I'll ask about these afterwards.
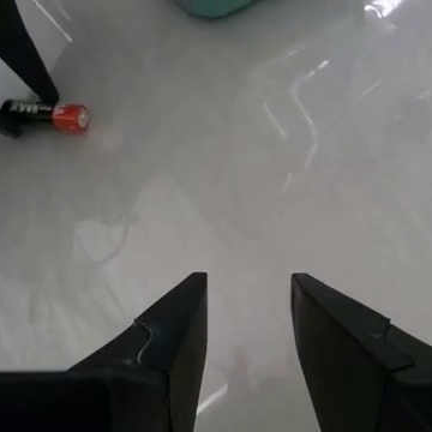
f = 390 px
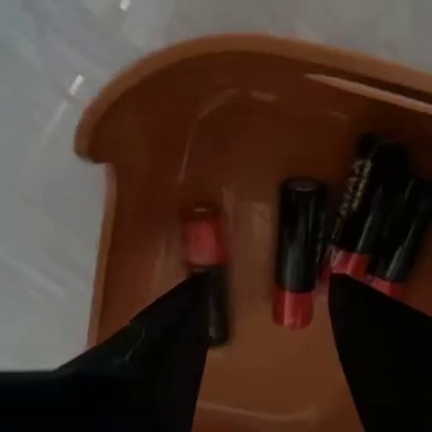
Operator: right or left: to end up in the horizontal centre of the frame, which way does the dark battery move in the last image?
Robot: left
